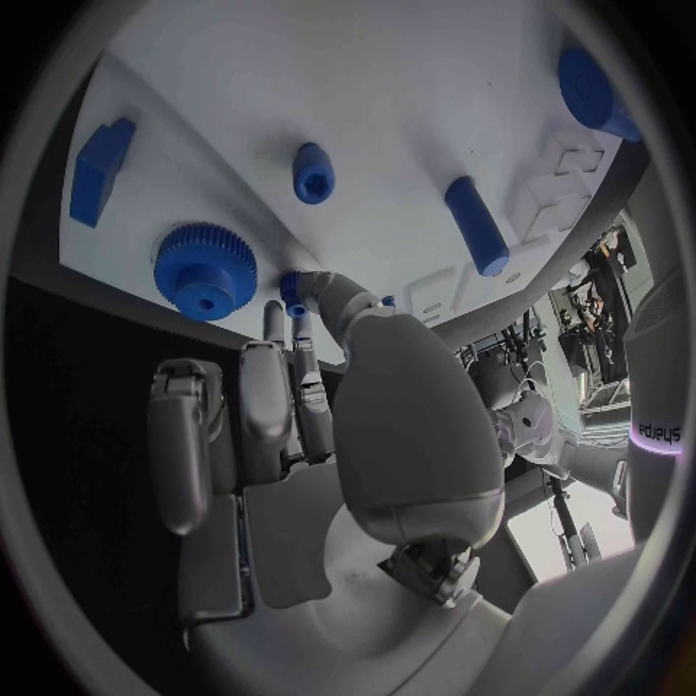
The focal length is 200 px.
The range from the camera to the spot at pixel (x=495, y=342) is 121 centimeters.
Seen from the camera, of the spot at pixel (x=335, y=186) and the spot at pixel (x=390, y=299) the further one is the spot at pixel (x=390, y=299).
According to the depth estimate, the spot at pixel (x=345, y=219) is 9 centimeters from the camera.
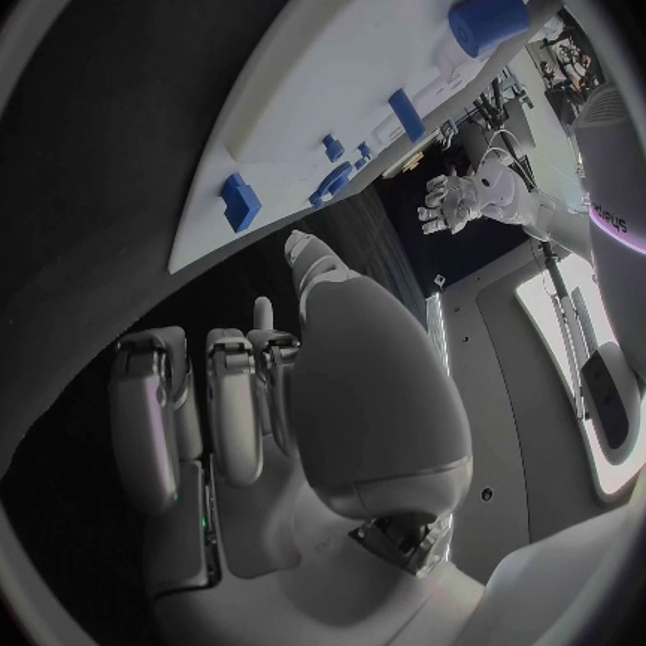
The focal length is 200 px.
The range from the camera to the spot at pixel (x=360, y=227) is 148 centimeters.
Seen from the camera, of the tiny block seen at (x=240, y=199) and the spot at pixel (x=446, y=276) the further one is the spot at pixel (x=446, y=276).
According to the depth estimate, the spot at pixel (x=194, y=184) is 9 centimeters from the camera.
